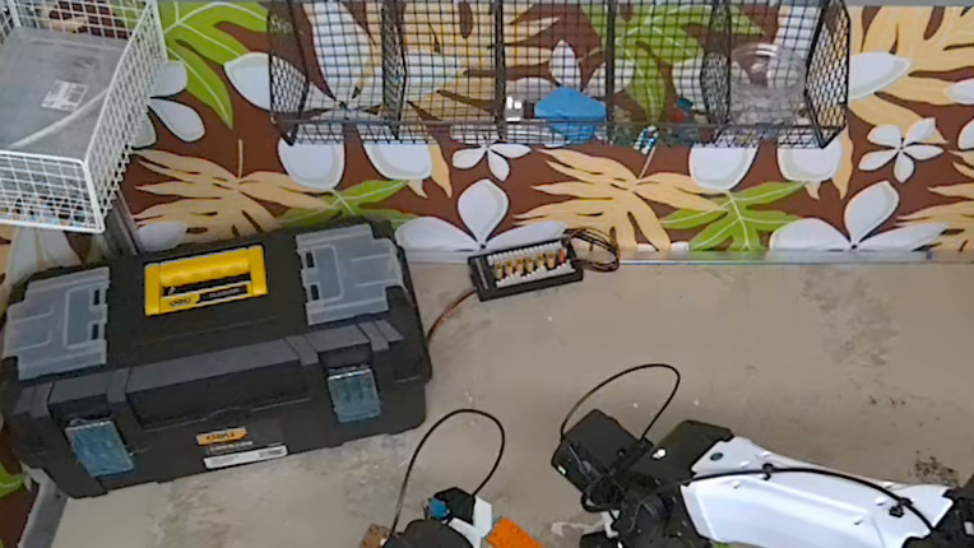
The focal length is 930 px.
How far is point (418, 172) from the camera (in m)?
1.179
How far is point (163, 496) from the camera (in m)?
1.011
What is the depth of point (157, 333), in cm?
92.5
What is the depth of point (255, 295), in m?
0.954
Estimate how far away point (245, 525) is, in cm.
99.0
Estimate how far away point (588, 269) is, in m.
1.206
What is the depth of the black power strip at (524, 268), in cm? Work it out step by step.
Actual size ≈ 14.3 cm
Opposite edges: (471, 280), (578, 256)
Apparent size = sqrt((578 - 471)^2 + (280 - 256)^2) = 110 px
Depth = focal length * actual size / apparent size = 930 * 14.3 / 110 = 120.9 cm
